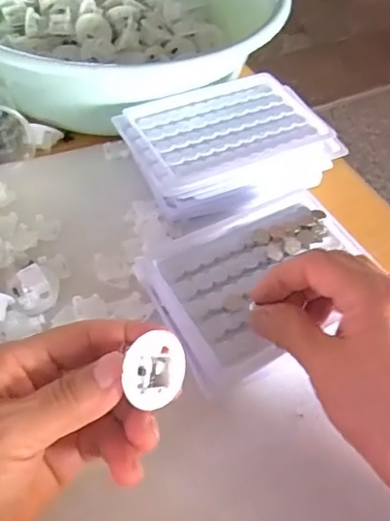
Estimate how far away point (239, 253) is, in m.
0.343
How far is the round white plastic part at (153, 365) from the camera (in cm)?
24.3
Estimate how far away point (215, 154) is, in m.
0.405
